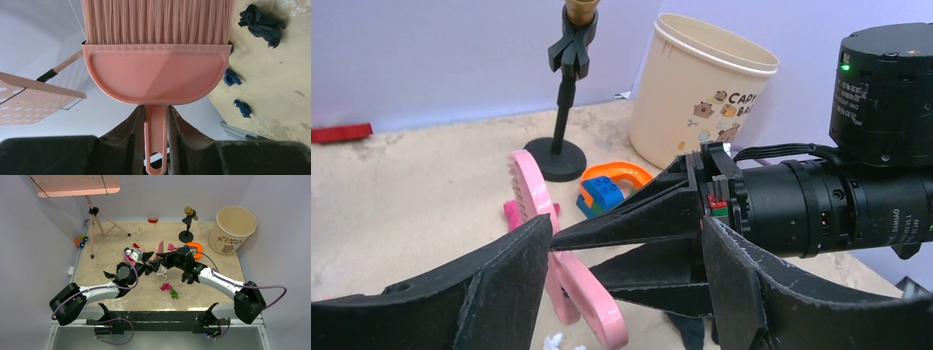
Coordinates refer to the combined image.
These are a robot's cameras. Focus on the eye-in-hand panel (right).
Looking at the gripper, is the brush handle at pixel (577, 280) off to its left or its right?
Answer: Left
